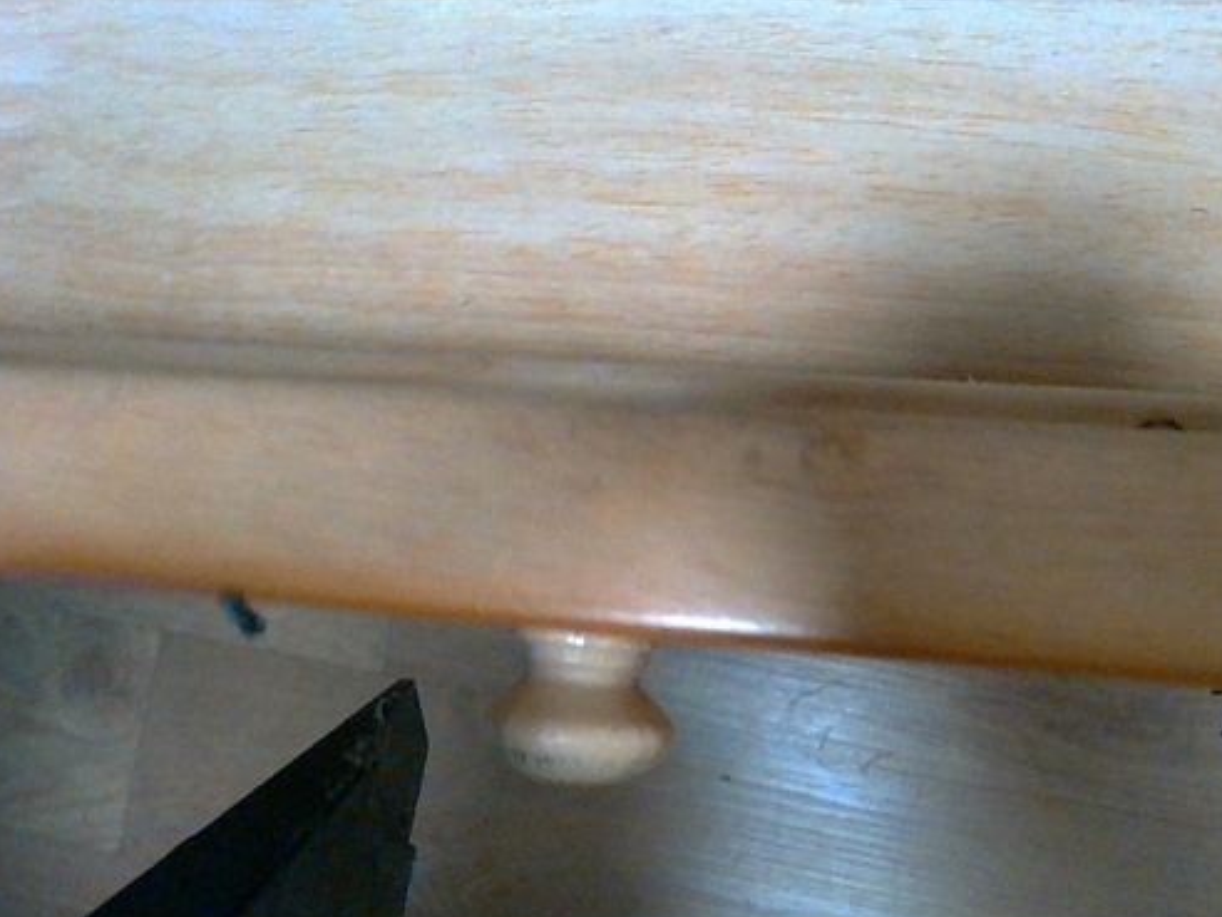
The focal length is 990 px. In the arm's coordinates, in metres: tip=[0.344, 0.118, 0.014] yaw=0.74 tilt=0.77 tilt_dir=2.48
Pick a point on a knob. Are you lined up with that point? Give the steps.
Knob: pixel (584, 704)
Where the gripper would land if lowered straight down: (809, 703)
Gap right in the image ≈ -0.026 m
Gap up in the image ≈ 0.000 m
Image right, in the arm's axes = (cos(yaw), sin(yaw)) = (cos(0.74), sin(0.74)) = (0.738, 0.674)
Image up, in the arm's axes = (-sin(yaw), cos(yaw)) = (-0.674, 0.738)
Move = gap right * image right + gap up * image up = -0.026 * (0.738, 0.674) + 0.000 * (-0.674, 0.738) = (-0.019, -0.018) m
Goal = tip + move = (0.344, 0.118) + (-0.019, -0.018) = (0.325, 0.100) m
Length of the move = sqrt((-0.019)^2 + (-0.018)^2) = 0.026 m
Lined up (within 0.02 m)? 0.026 >= 0.02, so no
